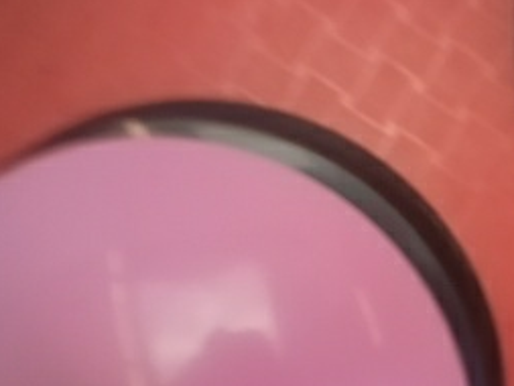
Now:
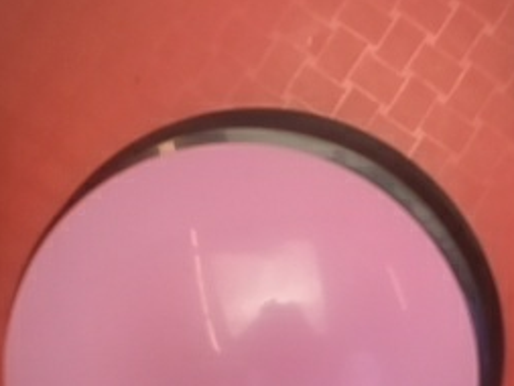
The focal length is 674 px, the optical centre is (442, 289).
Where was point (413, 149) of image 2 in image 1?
[385, 147]
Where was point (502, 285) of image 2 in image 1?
[499, 309]
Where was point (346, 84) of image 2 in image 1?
[300, 70]
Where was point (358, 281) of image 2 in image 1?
[316, 313]
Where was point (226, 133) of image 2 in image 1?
[147, 127]
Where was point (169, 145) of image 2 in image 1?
[69, 144]
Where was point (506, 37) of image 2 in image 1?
[494, 12]
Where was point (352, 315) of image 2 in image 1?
[309, 358]
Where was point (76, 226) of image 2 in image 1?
out of view
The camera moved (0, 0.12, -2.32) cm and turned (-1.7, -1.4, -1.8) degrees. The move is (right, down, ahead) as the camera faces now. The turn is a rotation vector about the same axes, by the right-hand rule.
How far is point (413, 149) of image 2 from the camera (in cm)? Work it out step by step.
Same point in image 1: (385, 147)
Lens distortion: small
Without the rotation = (385, 147) rotated by (1.7, 1.4, 1.8) degrees = (406, 125)
Disparity in y = 125 - 149 = -24 px
Pixels from centre = 125 - 289 = -164 px
Depth = (focal length * move down - pixels from centre * move ahead) / disparity = (674 * 0.12 - (-164) * (-2.32)) / (-24) = (80.88 - 380.48) / (-24) = -299.6 / (-24) = 12.5 cm
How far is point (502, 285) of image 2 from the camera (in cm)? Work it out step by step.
Same point in image 1: (499, 309)
Lens distortion: small
Without the rotation = (499, 309) rotated by (1.7, 1.4, 1.8) degrees = (515, 291)
Disparity in x = 515 - 502 = 13 px
Pixels from centre = 515 - 442 = 73 px
Depth = (focal length * move right - pixels from centre * move ahead) / disparity = (674 * 0 - 73 * (-2.32)) / 13 = (0 - (-169.36)) / 13 = 169.36 / 13 = 13.0 cm
